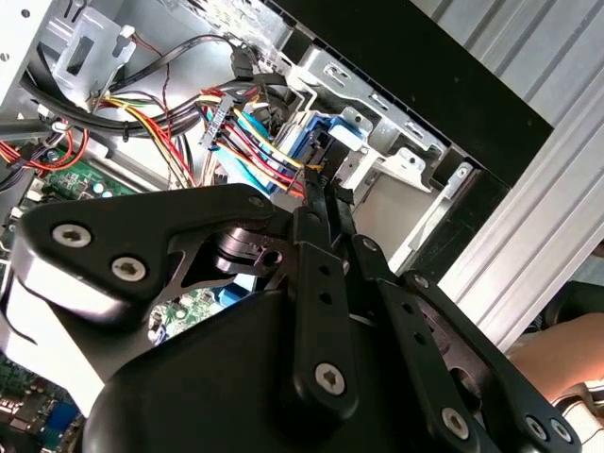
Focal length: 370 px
What's the distance to the point at [304, 79] from the camera position? -> 0.187 metres
How far is the point at [446, 356] from me, looking through this camera? -> 0.107 metres
Is the separation between the point at [355, 299] and the camera under 0.2 metres? Answer yes or no. -> yes
